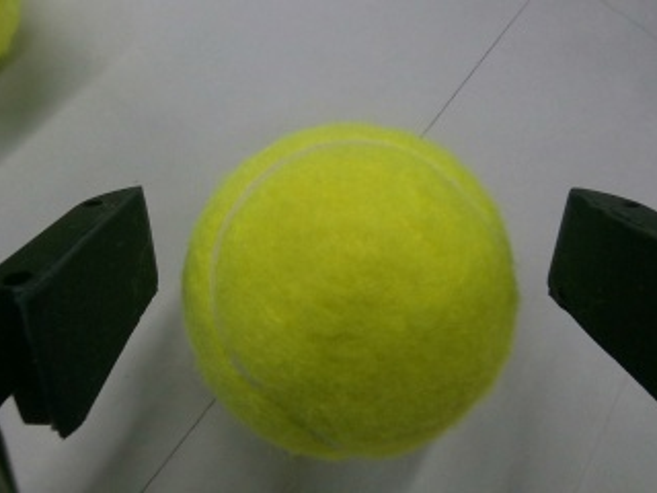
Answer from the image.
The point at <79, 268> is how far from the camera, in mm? 68 millimeters
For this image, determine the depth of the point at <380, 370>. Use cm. 6.5 centimeters
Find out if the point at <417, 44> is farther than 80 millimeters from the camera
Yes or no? Yes
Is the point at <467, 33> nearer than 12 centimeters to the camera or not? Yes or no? No
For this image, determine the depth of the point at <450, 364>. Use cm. 6.8 centimeters
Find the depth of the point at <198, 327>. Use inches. 3.0 inches
